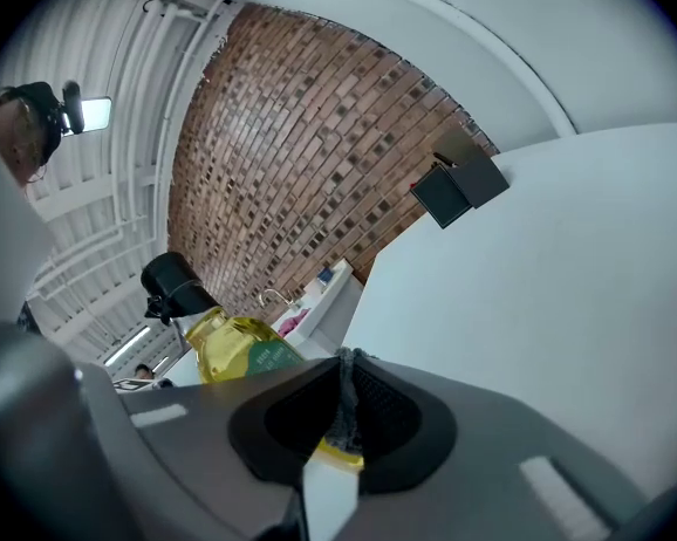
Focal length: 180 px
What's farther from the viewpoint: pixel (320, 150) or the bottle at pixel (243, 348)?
pixel (320, 150)

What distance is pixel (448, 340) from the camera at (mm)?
145 millimeters

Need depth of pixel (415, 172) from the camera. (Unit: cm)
60.2 centimeters

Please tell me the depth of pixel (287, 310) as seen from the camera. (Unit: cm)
126.9 centimeters

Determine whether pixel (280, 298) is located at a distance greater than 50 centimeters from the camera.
yes

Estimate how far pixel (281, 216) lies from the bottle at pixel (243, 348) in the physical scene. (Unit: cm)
92.1 centimeters

